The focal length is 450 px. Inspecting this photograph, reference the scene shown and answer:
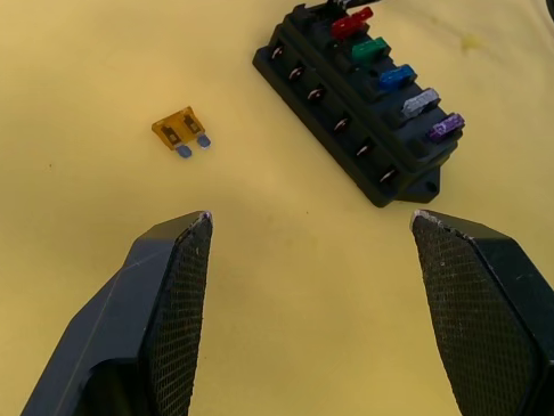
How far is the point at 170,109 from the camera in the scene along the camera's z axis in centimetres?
17.3

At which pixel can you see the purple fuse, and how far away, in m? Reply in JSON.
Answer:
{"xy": [443, 128], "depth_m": 0.177}

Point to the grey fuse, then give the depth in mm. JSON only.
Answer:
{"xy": [422, 104], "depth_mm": 180}

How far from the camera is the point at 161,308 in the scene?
6.5 centimetres

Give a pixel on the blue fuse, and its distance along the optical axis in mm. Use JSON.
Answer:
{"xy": [398, 76], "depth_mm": 181}

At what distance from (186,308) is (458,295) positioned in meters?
0.048

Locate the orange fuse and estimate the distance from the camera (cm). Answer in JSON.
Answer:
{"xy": [181, 130], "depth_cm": 16.6}

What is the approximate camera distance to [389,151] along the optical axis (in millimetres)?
178

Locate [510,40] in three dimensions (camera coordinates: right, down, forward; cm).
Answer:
(14.9, -10.7, 28.3)

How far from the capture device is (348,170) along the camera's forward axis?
0.628ft

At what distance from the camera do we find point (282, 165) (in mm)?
184

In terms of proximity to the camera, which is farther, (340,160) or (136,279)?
(340,160)

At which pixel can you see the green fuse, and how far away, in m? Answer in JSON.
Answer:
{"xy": [368, 50], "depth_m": 0.181}

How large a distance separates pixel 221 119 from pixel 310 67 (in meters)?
0.043

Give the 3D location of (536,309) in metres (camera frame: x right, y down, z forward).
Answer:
(0.036, 0.014, 0.063)

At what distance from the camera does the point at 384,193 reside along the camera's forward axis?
18.4 cm

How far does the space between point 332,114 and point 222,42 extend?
0.198 feet

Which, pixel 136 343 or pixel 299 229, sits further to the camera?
pixel 299 229

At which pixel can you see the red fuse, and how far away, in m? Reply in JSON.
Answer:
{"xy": [351, 23], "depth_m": 0.184}

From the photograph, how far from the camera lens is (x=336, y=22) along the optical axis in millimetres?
184

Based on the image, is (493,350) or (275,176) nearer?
(493,350)

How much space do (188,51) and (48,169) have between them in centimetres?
8.0

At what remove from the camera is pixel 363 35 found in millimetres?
188
